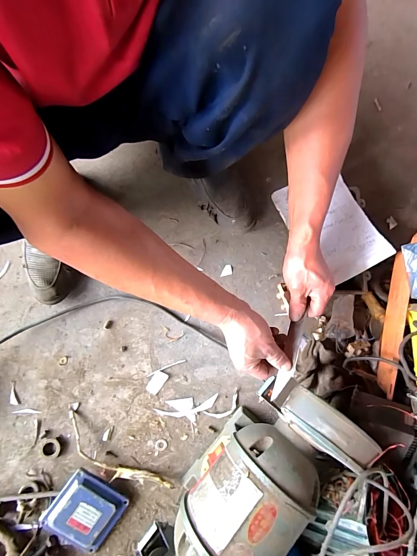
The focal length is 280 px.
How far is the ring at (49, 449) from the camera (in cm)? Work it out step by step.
Endpoints: (51, 437), (51, 459)
True span ≈ 3.9 cm
Span in the image = 459 - 437 = 22 px
Depth = focal length · true span / span in the image = 280 · 3.9 / 22 = 49.6 cm
